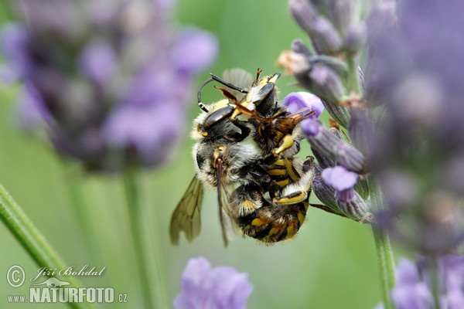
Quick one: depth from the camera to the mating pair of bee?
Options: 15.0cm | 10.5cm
10.5cm
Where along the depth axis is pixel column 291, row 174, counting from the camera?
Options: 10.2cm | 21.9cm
10.2cm
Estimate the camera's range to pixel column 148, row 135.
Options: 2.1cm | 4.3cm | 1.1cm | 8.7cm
8.7cm
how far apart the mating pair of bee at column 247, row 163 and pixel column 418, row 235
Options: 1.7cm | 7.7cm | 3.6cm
3.6cm
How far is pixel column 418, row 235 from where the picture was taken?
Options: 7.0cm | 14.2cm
7.0cm
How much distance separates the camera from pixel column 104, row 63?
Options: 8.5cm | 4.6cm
8.5cm
